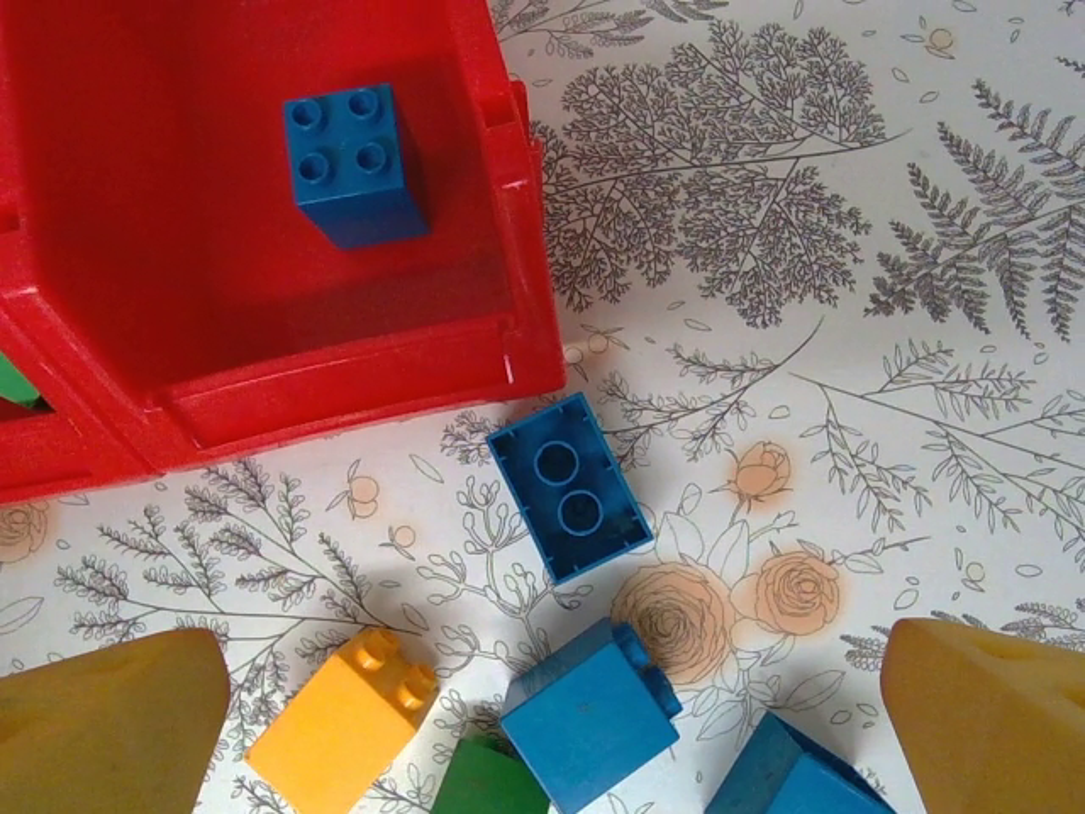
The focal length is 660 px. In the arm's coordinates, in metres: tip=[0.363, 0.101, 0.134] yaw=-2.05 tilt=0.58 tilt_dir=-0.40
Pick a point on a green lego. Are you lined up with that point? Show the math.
Green lego: pixel (487, 780)
Going straight down, the gripper lands at: (569, 578)
Error right in the image: about -0.025 m
Error up in the image: about -0.058 m
Image right, in the arm's axes = (cos(yaw), sin(yaw)) = (cos(-2.05), sin(-2.05)) = (-0.461, -0.887)
Image up, in the arm's axes = (-sin(yaw), cos(yaw)) = (0.887, -0.461)
Move = error right * image right + error up * image up = -0.025 * (-0.461, -0.887) + (-0.058) * (0.887, -0.461) = (-0.040, 0.049) m
Goal = tip + move = (0.363, 0.101) + (-0.040, 0.049) = (0.323, 0.150) m
Length of the move = sqrt((-0.040)^2 + 0.049^2) = 0.063 m
Lined up (within 0.02 m)? 0.063 >= 0.02, so no
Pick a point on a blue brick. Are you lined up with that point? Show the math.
Blue brick: pixel (348, 139)
Going straight down, the gripper lands at: (569, 578)
Error right in the image: about -0.059 m
Error up in the image: about 0.124 m
Image right, in the arm's axes = (cos(yaw), sin(yaw)) = (cos(-2.05), sin(-2.05)) = (-0.461, -0.887)
Image up, in the arm's axes = (-sin(yaw), cos(yaw)) = (0.887, -0.461)
Move = error right * image right + error up * image up = -0.059 * (-0.461, -0.887) + 0.124 * (0.887, -0.461) = (0.137, -0.005) m
Goal = tip + move = (0.363, 0.101) + (0.137, -0.005) = (0.500, 0.096) m
Length of the move = sqrt(0.137^2 + (-0.005)^2) = 0.137 m
Lined up (within 0.02 m)? 0.137 >= 0.02, so no
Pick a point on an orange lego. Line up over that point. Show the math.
Orange lego: pixel (351, 719)
Going straight down, the gripper lands at: (569, 578)
Error right in the image: about -0.060 m
Error up in the image: about -0.036 m
Image right, in the arm's axes = (cos(yaw), sin(yaw)) = (cos(-2.05), sin(-2.05)) = (-0.461, -0.887)
Image up, in the arm's axes = (-sin(yaw), cos(yaw)) = (0.887, -0.461)
Move = error right * image right + error up * image up = -0.060 * (-0.461, -0.887) + (-0.036) * (0.887, -0.461) = (-0.004, 0.070) m
Goal = tip + move = (0.363, 0.101) + (-0.004, 0.070) = (0.359, 0.171) m
Length of the move = sqrt((-0.004)^2 + 0.070^2) = 0.070 m
Lined up to begin with (within 0.02 m)? 0.070 >= 0.02, so no
